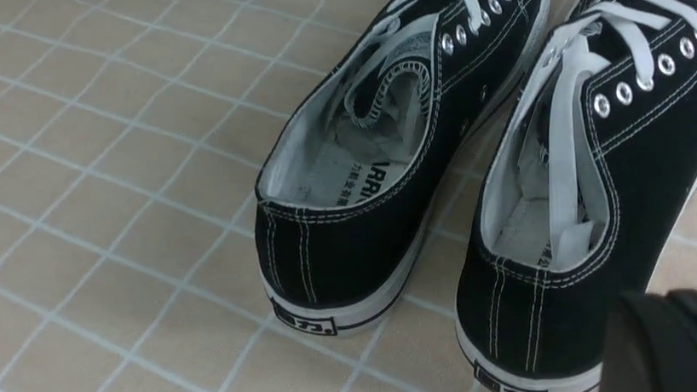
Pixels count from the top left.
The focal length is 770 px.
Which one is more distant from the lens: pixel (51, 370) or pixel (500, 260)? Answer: Pixel (51, 370).
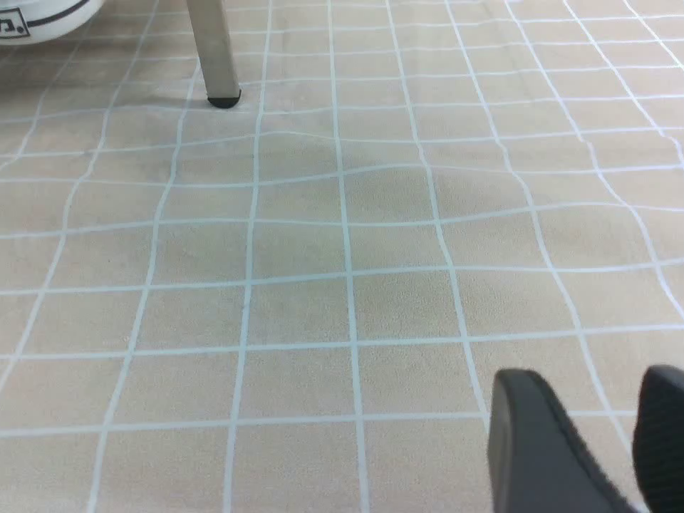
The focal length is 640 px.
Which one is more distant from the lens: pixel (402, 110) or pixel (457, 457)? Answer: Pixel (402, 110).
